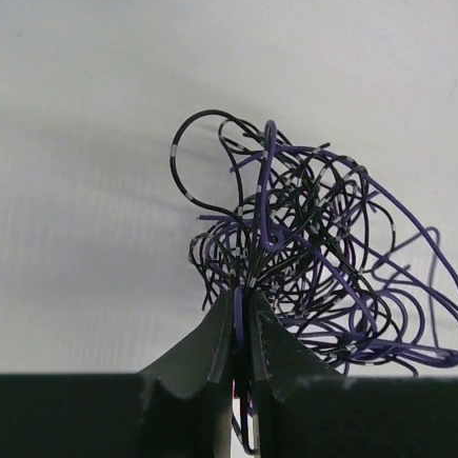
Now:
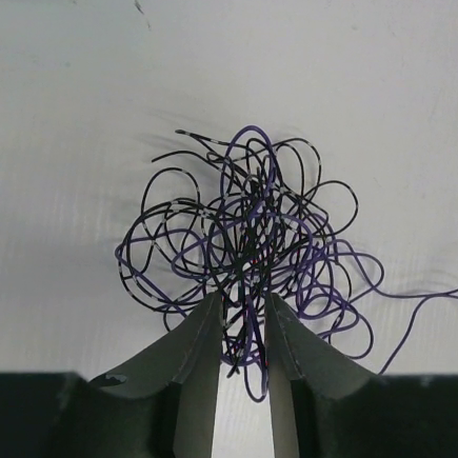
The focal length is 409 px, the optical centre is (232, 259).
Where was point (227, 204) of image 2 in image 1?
moved
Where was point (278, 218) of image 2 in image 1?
moved
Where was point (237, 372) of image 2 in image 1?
hidden
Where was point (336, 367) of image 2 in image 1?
on the gripper
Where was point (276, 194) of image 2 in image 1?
moved
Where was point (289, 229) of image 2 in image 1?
moved
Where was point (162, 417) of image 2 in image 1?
on the gripper
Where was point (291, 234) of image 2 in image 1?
moved
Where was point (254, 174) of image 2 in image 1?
moved
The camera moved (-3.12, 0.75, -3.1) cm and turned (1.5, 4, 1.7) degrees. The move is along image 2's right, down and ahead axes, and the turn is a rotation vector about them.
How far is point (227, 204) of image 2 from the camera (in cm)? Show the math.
Same point in image 1: it moved, so can't triangulate
Depth by eye ≈ 23.8 cm
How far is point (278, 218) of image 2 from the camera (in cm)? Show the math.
Same point in image 1: it moved, so can't triangulate
Depth by eye ≈ 24.4 cm
